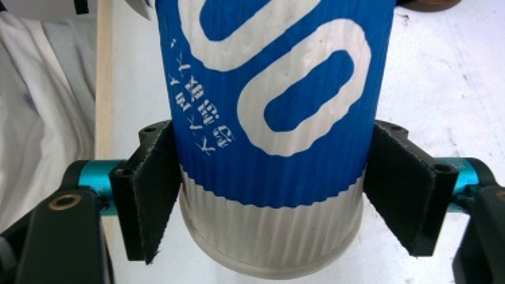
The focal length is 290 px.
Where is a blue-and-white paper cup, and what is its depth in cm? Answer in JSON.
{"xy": [275, 58], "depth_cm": 6.7}
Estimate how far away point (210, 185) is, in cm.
8.7
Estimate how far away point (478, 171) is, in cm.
7.9
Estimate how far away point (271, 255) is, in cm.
9.2
